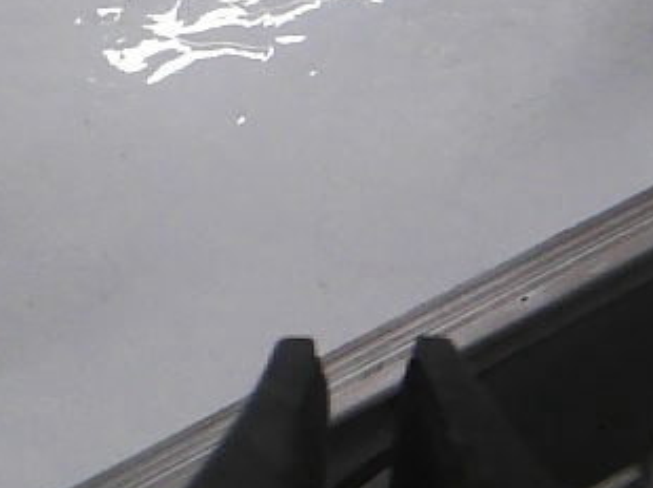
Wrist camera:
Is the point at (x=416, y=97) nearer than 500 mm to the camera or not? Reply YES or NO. YES
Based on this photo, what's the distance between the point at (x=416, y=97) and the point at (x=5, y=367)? The 3D distance between the point at (x=416, y=97) and the point at (x=5, y=367) comes to 135 mm.
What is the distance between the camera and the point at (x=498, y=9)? By my estimate, the point at (x=498, y=9) is 302 mm from the camera.
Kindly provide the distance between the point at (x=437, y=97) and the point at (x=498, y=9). The straight-line distance between the point at (x=437, y=97) and the point at (x=498, y=9) is 32 mm.
